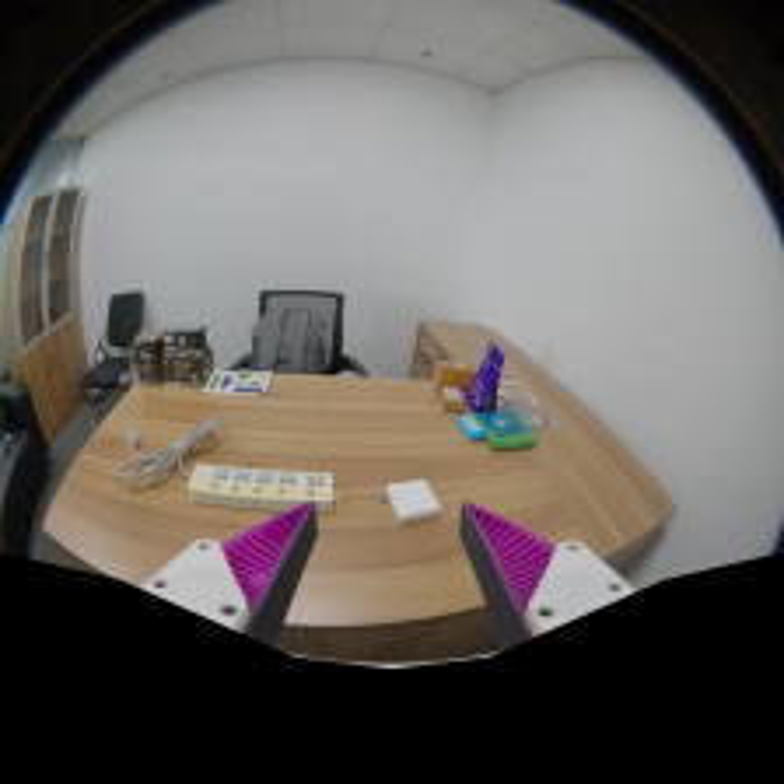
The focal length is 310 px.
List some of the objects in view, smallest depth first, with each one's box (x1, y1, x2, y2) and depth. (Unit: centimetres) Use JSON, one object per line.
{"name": "white power strip", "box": [189, 466, 336, 511], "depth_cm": 43.7}
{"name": "white square box", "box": [385, 480, 441, 525], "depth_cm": 50.6}
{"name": "brown cardboard box", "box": [133, 332, 161, 385], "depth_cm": 65.4}
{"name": "black box", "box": [164, 326, 206, 350], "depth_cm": 68.6}
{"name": "brown cardboard box", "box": [161, 346, 214, 385], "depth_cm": 71.0}
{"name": "green packet", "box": [472, 410, 539, 452], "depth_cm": 73.6}
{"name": "blue packet", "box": [455, 416, 486, 441], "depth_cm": 75.9}
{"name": "purple snack bag", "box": [466, 343, 504, 413], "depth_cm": 83.7}
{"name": "brown cardboard box", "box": [434, 360, 480, 396], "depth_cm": 93.9}
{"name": "gray backpack", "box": [252, 308, 326, 374], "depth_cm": 123.7}
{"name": "black office chair", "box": [228, 290, 368, 378], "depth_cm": 138.4}
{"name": "wooden cabinet", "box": [410, 322, 452, 378], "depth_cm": 152.6}

